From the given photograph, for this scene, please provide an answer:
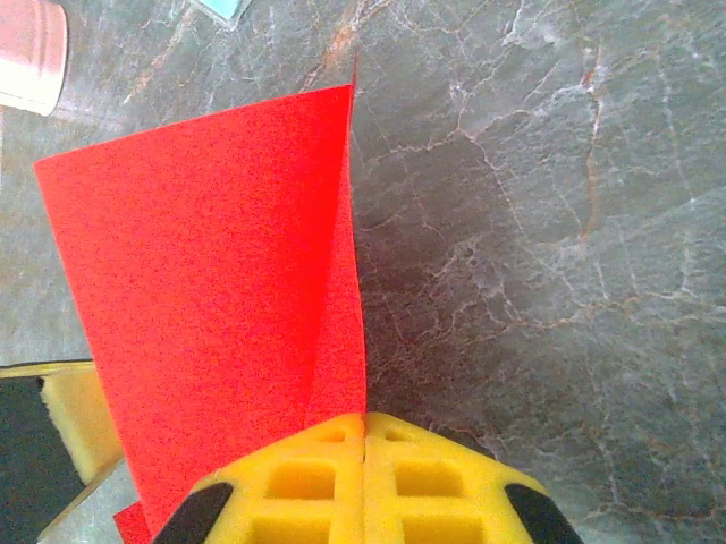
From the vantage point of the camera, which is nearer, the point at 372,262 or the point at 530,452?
the point at 530,452

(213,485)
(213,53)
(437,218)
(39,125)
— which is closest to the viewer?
(213,485)

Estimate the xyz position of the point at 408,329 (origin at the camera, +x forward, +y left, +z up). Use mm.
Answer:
(125, -12, -17)

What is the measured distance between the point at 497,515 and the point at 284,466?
0.107ft

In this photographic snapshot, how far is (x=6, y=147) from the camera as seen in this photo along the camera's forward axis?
485mm

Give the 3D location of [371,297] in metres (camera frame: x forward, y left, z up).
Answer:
(0.134, -0.001, -0.009)

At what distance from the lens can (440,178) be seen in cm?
12.0

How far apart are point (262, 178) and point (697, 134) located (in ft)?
0.322

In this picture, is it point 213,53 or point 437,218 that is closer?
point 437,218

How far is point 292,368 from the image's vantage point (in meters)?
0.125

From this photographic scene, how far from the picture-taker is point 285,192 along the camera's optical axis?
12.0cm

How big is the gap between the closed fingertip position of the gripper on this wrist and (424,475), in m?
0.024

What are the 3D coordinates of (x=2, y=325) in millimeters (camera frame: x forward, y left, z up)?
(469, 389, -61)

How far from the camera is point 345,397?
11.5 cm

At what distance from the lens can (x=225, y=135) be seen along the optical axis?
12.0 cm

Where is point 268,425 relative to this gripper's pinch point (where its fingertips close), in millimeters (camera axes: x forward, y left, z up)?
(33, 29, -10)

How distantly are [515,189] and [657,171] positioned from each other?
0.029 meters

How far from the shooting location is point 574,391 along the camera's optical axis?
0.096 meters

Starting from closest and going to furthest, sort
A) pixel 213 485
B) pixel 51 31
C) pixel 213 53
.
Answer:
1. pixel 213 485
2. pixel 213 53
3. pixel 51 31

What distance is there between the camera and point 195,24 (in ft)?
0.697

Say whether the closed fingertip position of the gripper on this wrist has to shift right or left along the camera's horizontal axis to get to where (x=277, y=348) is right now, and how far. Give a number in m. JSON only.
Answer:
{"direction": "left", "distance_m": 0.026}

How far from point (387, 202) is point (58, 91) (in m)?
0.361

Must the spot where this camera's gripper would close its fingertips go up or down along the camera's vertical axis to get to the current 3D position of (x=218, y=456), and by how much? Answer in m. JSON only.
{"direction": "down", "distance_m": 0.019}

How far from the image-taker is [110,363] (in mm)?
126

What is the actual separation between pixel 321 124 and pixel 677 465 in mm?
111

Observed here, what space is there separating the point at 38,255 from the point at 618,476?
454 millimetres
